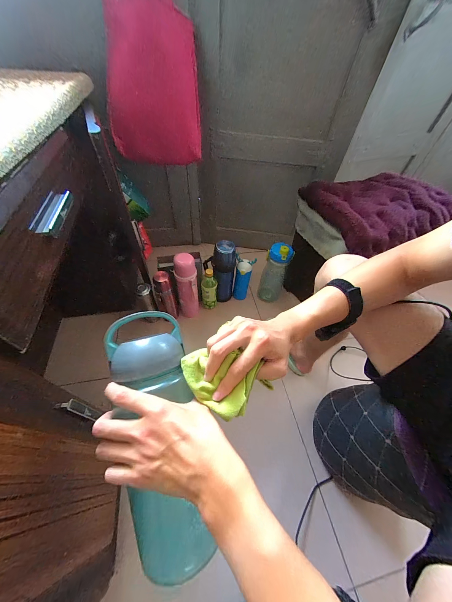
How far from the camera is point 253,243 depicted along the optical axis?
4.463ft

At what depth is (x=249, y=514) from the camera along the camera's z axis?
0.166 metres

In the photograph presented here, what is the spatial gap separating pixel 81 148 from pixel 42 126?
38.8 centimetres

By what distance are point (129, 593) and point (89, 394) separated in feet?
1.675

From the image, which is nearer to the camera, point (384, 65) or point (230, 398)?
point (230, 398)

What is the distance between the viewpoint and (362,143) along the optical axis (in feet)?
3.820

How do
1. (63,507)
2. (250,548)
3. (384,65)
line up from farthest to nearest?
1. (384,65)
2. (63,507)
3. (250,548)

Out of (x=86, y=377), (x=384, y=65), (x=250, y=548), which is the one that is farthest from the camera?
(x=384, y=65)

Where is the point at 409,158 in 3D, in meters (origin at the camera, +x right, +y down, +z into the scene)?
(1.180, -0.916, 1.359)

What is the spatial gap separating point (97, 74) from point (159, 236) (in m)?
0.651

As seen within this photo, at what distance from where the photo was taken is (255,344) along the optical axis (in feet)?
0.809

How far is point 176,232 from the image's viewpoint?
4.095 ft

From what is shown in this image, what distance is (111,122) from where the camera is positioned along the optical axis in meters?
0.731

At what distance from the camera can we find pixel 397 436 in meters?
0.413

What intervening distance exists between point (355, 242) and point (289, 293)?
0.480m

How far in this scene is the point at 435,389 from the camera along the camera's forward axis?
0.401m

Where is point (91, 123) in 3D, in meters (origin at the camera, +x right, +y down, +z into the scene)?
(-0.304, -0.401, 0.478)

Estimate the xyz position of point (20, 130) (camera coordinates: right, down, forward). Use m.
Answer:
(-0.288, -0.239, 0.296)

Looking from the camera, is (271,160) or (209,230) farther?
(209,230)

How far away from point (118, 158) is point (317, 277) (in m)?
0.844

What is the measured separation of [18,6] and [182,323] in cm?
107.1

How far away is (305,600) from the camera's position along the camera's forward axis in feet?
0.467

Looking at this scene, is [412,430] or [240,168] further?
[240,168]
